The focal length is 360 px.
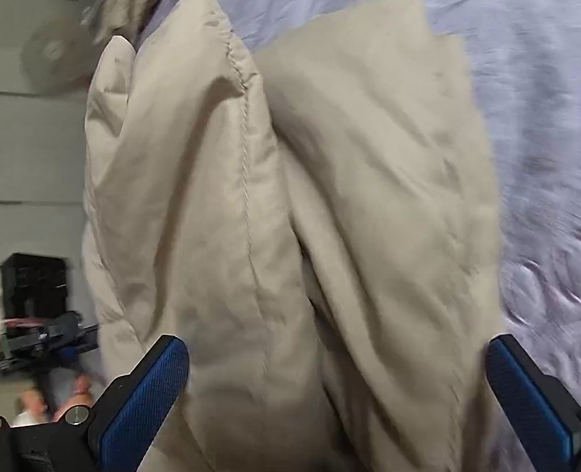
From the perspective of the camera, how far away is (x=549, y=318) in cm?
11.2

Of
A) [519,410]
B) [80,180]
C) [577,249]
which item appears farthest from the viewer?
[80,180]

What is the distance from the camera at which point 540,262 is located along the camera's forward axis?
0.113m

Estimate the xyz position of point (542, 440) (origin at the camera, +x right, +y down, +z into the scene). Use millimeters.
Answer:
(64, 55, 64)

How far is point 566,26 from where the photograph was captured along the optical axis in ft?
0.285

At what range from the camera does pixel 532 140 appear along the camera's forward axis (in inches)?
4.15

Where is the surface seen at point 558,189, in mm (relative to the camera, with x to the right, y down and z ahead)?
(99, -18, 104)

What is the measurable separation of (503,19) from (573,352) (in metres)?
0.141

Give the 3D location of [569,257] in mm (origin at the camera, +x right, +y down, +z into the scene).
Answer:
(107, 9, 107)

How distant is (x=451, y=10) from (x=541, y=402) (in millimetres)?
155

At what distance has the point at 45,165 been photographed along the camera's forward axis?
1.849 metres

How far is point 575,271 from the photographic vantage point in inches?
4.12

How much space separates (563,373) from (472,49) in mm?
139

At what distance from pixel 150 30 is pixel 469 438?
35.59 inches

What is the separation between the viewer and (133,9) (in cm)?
70.9

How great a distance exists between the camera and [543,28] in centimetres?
9.4

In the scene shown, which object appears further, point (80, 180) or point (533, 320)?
point (80, 180)

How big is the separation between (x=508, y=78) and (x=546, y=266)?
0.251ft

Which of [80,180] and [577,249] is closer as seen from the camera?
[577,249]

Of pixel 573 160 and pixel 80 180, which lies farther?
pixel 80 180

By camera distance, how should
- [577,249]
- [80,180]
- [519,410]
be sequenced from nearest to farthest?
[519,410]
[577,249]
[80,180]

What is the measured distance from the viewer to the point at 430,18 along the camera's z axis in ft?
0.425
